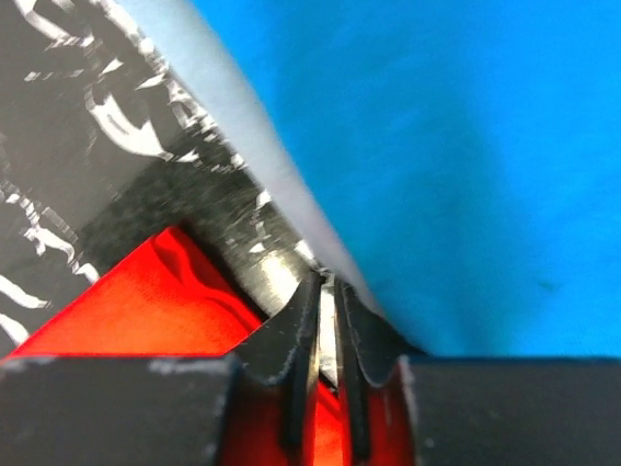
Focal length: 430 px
Any idea how far the red cloth at (140, 311) is from the grey-blue t-shirt at (222, 99)? The distance is about 8.2 cm.
Estimate how far from the lens the grey-blue t-shirt at (222, 99) is. It's 13.6 cm away.
How much distance separates the camera from the red cloth at (140, 311)? Somewhere near 15.9 cm.
Which sits in front relative to the camera, the surface at (552, 74) or the surface at (165, 180)? I'd say the surface at (552, 74).
Compared with the surface at (351, 63), is the surface at (92, 155) closer to the camera? no
